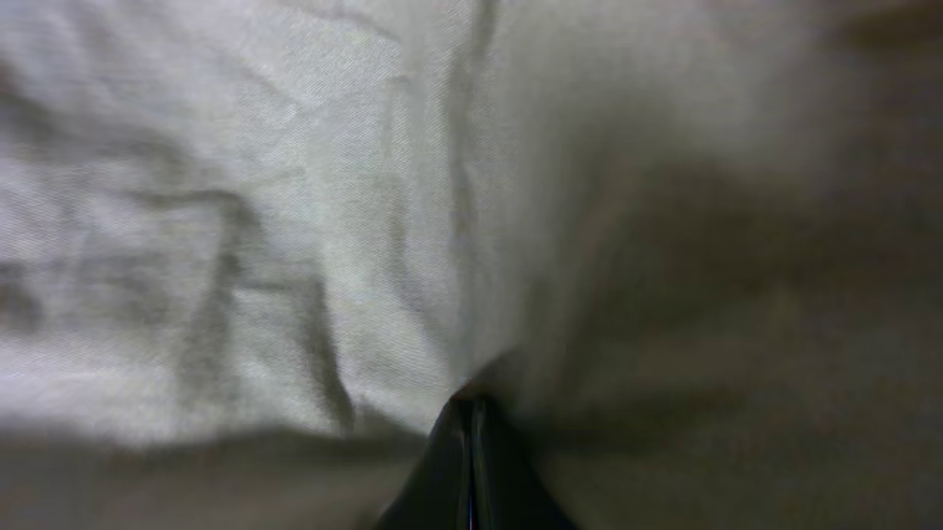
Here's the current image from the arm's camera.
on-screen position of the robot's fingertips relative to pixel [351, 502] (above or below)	Above.
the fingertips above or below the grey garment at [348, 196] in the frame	Below.
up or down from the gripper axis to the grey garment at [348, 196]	Up.
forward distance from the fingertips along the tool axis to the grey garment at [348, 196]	2.8 cm.
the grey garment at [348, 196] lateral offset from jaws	Left by 2.6 cm.
